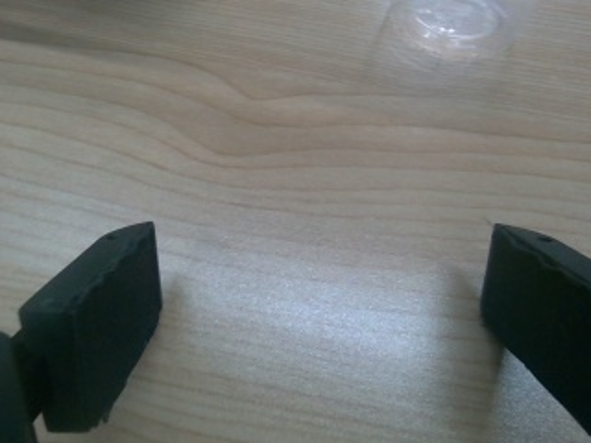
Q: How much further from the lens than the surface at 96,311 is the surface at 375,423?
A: In this image, the surface at 375,423 is behind the surface at 96,311 by roughly 2.7 cm.
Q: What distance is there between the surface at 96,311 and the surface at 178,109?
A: The estimated distance from the surface at 178,109 to the surface at 96,311 is 8.8 cm.
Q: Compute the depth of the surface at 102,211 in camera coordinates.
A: In camera coordinates, the surface at 102,211 has a depth of 11.5 cm.
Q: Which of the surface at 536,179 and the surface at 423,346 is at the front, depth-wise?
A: Of the surface at 536,179 and the surface at 423,346, the lower depth value goes to the surface at 423,346.
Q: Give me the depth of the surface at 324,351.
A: From the look of it, the surface at 324,351 is 9.8 cm from the camera.
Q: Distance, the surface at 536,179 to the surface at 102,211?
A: Straight-line distance, the surface at 536,179 to the surface at 102,211: 12.9 cm.
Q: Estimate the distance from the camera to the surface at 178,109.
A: The surface at 178,109 appears at a camera distance of 13.4 cm.
